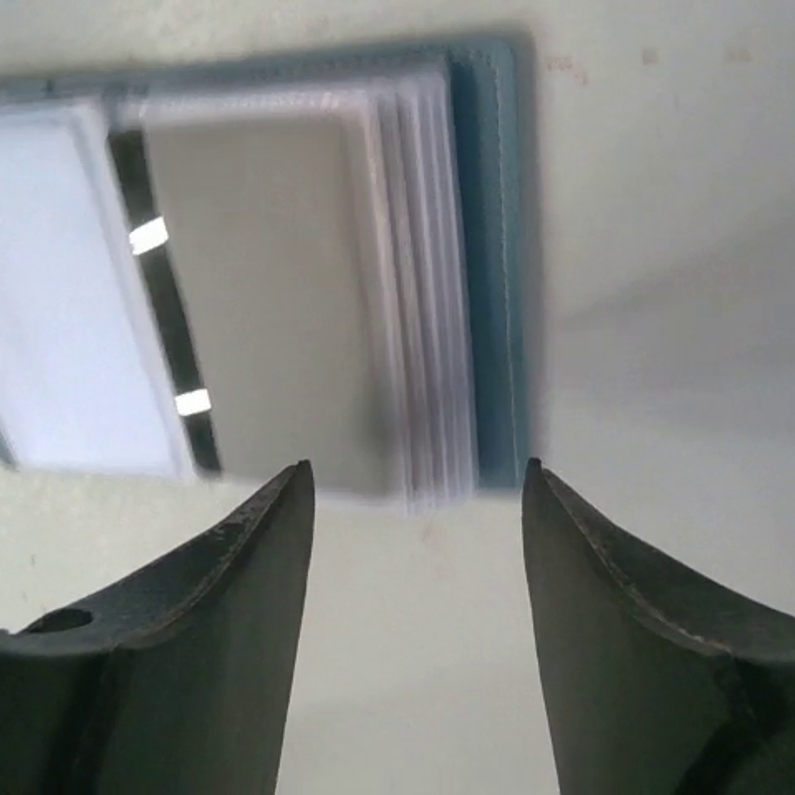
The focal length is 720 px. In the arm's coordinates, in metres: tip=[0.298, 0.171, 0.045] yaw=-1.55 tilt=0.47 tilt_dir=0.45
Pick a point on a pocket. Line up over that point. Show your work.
Pocket: pixel (262, 282)
Spot straight below the gripper: (430, 441)
Offset right in the picture ≈ -0.036 m
Offset up in the picture ≈ 0.036 m
Picture right, in the arm's axes = (cos(yaw), sin(yaw)) = (cos(-1.55), sin(-1.55)) = (0.021, -1.000)
Picture up, in the arm's axes = (-sin(yaw), cos(yaw)) = (1.000, 0.021)
Move = offset right × picture right + offset up × picture up = -0.036 × (0.021, -1.000) + 0.036 × (1.000, 0.021) = (0.035, 0.037) m
Target = tip + move = (0.298, 0.171) + (0.035, 0.037) = (0.333, 0.208) m
Distance to move = √(0.035² + 0.037²) = 0.051 m
Lined up already (within 0.02 m)? 0.051 ≥ 0.02, so no
